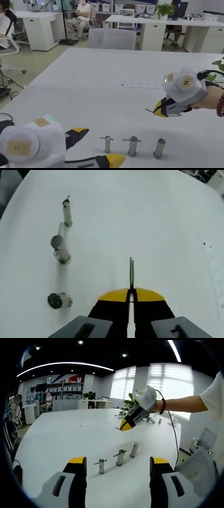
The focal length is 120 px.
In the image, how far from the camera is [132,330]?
183 mm

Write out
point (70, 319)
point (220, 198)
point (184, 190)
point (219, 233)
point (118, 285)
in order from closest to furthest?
point (70, 319)
point (118, 285)
point (219, 233)
point (184, 190)
point (220, 198)

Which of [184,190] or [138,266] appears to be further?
[184,190]

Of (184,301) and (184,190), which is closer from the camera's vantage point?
(184,301)

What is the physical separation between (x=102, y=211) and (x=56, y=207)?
11.0cm

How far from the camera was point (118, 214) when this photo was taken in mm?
269

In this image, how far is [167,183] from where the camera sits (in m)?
0.385

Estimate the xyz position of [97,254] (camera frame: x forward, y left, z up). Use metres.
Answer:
(0.224, 0.026, -0.001)

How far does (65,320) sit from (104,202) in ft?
0.861

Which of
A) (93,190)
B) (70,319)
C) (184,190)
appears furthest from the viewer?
(184,190)

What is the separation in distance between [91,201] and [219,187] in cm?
338.6

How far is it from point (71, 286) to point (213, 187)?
3.585 metres

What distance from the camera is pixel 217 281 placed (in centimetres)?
25.9

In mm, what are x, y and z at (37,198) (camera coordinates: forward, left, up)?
(238, 194, 127)

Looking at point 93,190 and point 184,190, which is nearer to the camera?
point 93,190

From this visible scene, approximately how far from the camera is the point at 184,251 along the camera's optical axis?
27.0 centimetres

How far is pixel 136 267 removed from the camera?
0.756ft

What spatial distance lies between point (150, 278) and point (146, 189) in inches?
10.82

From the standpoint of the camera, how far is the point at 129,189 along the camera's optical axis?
31.3 centimetres

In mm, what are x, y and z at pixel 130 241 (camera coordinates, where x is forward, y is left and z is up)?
(248, -38, 26)

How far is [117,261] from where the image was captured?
227 mm

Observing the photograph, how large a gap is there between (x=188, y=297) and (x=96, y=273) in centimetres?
21.0

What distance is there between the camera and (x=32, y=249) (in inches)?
7.79
